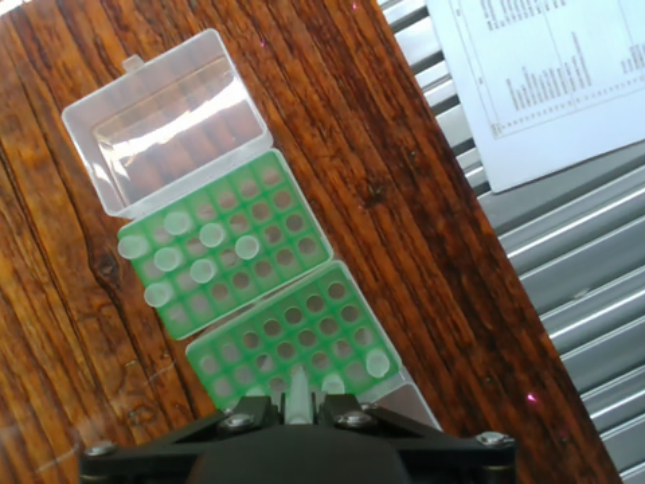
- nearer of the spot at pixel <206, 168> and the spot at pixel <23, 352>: The spot at pixel <206, 168>.
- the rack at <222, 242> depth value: 402mm.
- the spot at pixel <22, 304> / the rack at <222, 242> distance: 258mm.
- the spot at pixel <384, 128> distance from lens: 534mm.
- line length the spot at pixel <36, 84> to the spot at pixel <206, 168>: 233mm.
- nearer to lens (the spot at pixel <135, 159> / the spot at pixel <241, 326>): The spot at pixel <241, 326>.
